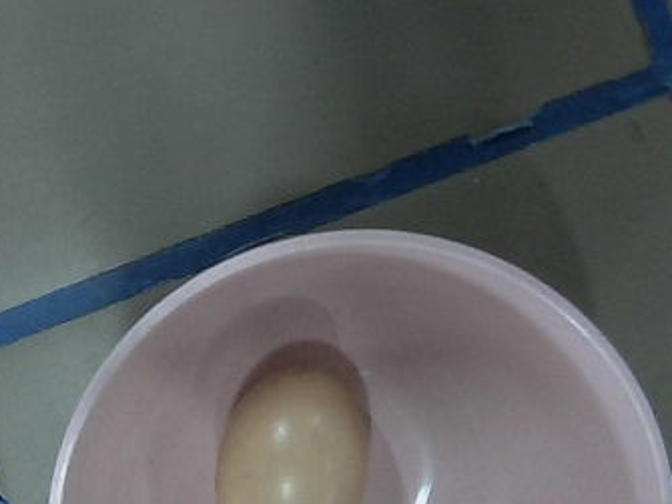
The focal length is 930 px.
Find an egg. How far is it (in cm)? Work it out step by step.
Position in the image: (293, 446)
Endpoints: (217, 463), (363, 475)
Size in the image = sqrt((363 - 217)**2 + (475 - 463)**2) = 146 px
True size ~ 4.2 cm
Distance = focal length * true size / size in the image = 930 * 4.2 / 146 = 26.8 cm
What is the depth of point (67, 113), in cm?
27.3
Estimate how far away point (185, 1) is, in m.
0.268
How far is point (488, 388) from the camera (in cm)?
27.4
